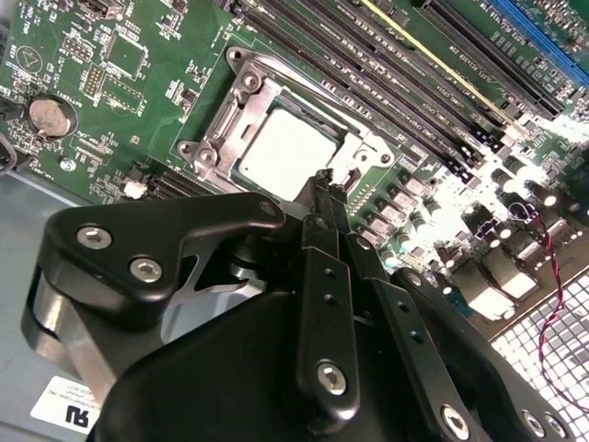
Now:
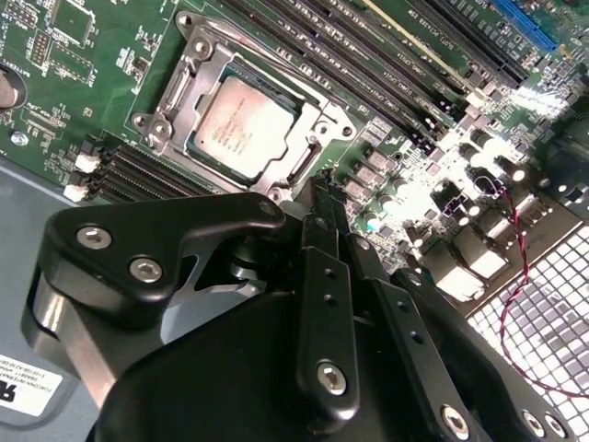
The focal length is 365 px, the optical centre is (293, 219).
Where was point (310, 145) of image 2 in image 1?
[350, 172]
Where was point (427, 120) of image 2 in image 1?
[463, 148]
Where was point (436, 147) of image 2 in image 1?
[473, 176]
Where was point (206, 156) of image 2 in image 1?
[249, 181]
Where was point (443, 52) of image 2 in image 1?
[480, 85]
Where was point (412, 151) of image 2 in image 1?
[447, 177]
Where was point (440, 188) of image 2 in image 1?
[471, 210]
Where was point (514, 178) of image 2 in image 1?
[546, 203]
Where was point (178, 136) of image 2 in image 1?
[223, 163]
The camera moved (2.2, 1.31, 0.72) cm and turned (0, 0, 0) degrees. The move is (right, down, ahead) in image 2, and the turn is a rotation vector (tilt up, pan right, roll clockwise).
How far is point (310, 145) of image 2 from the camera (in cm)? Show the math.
Same point in image 1: (350, 172)
Lens distortion: small
With the camera's turn undone = (350, 172) rotated by (0, 0, 0) degrees = (350, 172)
Shift in x = 350 - 310 = 40 px
Pixels from centre = 350 - 293 = 57 px
Depth = (focal length * move right - pixels from centre * move ahead) / shift = (365 * 2.2 - 57 * 0.72) / 40 = (803 - 41.04) / 40 = 761.96 / 40 = 19.0 cm
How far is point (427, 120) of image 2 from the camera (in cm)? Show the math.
Same point in image 1: (463, 148)
Lens distortion: small
With the camera's turn undone = (463, 148) rotated by (0, 0, 0) degrees = (463, 148)
Shift in x = 463 - 427 = 36 px
Pixels from centre = 463 - 293 = 170 px
Depth = (focal length * move right - pixels from centre * move ahead) / shift = (365 * 2.2 - 170 * 0.72) / 36 = (803 - 122.4) / 36 = 680.6 / 36 = 18.9 cm
